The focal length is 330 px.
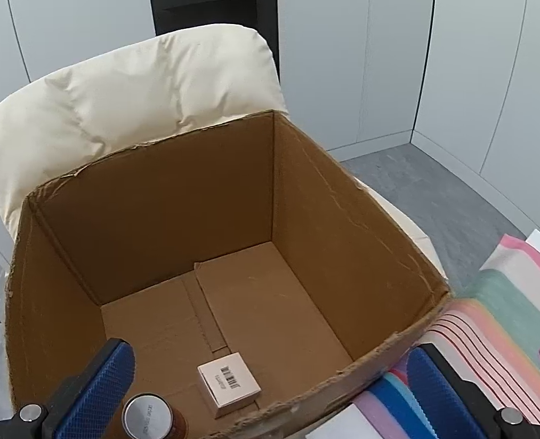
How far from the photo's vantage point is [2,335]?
81.1 centimetres

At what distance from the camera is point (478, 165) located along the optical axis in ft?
3.929

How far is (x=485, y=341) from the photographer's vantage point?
32.4 cm

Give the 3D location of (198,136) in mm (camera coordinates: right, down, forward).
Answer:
(-76, -88, 336)

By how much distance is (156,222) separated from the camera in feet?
1.246

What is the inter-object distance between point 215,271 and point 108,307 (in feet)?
0.547

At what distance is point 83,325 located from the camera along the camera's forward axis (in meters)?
0.327

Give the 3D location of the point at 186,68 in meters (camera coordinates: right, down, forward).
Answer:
(-0.135, -0.249, 0.484)

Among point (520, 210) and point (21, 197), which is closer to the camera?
point (21, 197)

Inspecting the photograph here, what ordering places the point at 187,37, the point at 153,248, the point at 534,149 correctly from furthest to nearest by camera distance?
the point at 534,149 > the point at 187,37 > the point at 153,248

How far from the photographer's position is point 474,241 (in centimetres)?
105.3

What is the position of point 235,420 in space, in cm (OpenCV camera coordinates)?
(-3.8, 22.0, 31.2)

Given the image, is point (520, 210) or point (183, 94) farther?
point (520, 210)

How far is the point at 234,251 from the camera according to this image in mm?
483

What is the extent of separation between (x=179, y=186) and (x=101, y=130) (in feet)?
0.683

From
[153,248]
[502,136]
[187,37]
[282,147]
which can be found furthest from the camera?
[502,136]

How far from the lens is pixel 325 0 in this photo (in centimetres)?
90.5

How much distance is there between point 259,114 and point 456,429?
341 mm

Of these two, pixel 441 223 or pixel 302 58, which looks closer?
pixel 302 58

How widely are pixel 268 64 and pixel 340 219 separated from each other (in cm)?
33.9

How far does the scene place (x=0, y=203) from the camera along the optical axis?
0.357 m

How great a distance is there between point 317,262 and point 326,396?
21.0 centimetres

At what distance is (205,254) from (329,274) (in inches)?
7.23
